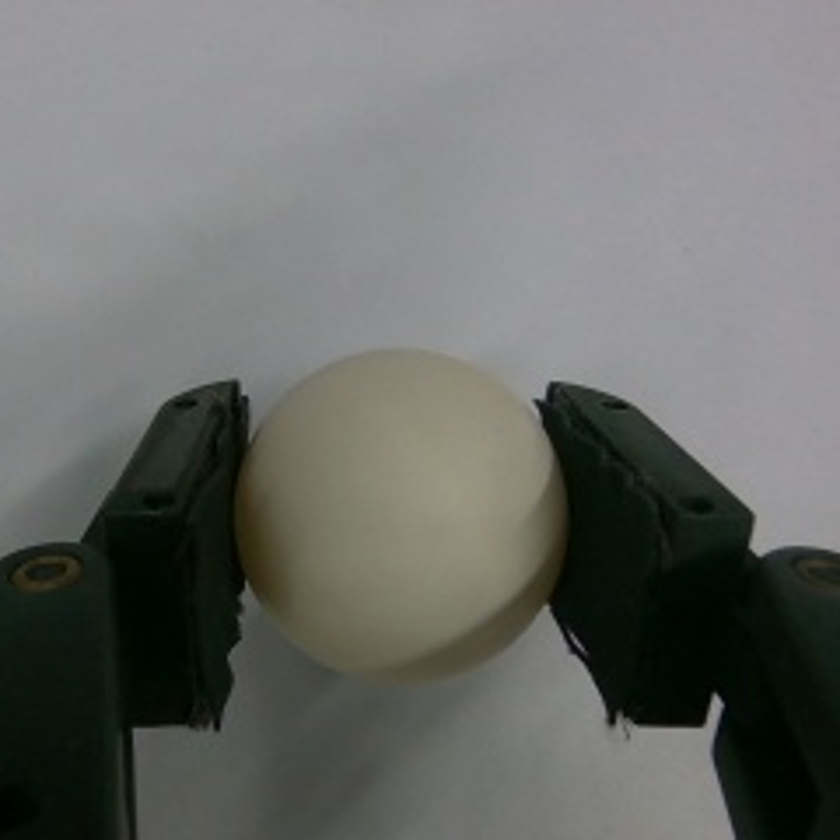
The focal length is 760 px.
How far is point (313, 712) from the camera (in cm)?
12.5
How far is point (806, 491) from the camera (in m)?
0.135
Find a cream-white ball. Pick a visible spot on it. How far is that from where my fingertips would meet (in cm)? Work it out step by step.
Where the fingertips would meet: at (387, 470), depth ~ 11.4 cm
Cream-white ball: at (397, 512), depth ~ 7.5 cm
Forward = object depth - fingertip depth = 7.5 - 11.4 = -3.9 cm
Right of the fingertips ~ -0.2 cm
Down from the fingertips ~ 0.2 cm
Straight-line distance = sqrt(forward**2 + right**2 + down**2) = sqrt((-3.9)**2 + (-0.2)**2 + 0.2**2) = 3.9 cm
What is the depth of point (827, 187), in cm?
15.1
